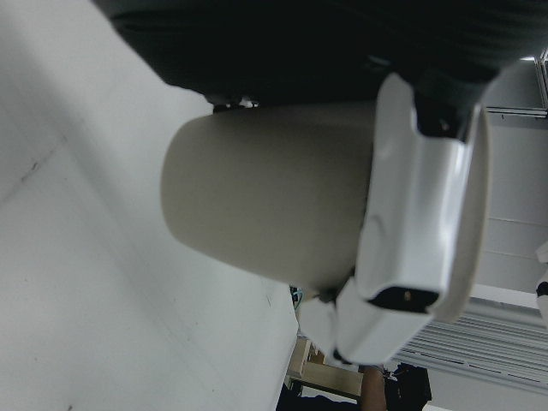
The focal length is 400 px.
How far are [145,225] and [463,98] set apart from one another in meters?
0.443

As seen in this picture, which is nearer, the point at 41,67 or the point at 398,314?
the point at 398,314

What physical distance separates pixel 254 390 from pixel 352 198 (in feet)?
3.358

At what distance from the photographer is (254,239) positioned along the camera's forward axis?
0.380 feet

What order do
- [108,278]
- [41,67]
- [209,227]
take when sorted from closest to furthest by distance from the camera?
[209,227], [41,67], [108,278]

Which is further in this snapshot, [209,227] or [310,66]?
[209,227]

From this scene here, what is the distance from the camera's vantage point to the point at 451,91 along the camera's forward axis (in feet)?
0.223

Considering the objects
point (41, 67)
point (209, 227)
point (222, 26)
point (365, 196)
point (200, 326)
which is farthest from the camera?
point (200, 326)

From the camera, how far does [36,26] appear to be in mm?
302

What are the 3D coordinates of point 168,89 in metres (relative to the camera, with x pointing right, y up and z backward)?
(-0.129, 0.138, -0.477)

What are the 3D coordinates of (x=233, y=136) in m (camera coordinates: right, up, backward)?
(-0.013, 0.021, -0.122)

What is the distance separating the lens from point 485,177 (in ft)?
0.283

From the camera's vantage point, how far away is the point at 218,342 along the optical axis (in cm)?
72.7

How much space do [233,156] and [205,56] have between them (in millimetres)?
38

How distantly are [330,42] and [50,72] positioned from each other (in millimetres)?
318

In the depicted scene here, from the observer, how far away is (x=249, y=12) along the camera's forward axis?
72mm

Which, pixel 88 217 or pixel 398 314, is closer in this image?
pixel 398 314

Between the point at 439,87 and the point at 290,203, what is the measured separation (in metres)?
0.051

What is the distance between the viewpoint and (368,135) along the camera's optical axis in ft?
0.336

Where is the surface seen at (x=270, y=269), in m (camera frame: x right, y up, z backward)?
(-0.002, -0.020, -0.119)

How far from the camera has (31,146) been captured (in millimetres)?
313

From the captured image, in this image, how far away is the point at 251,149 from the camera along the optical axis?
11.7 centimetres

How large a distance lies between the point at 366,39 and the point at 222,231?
2.77 inches
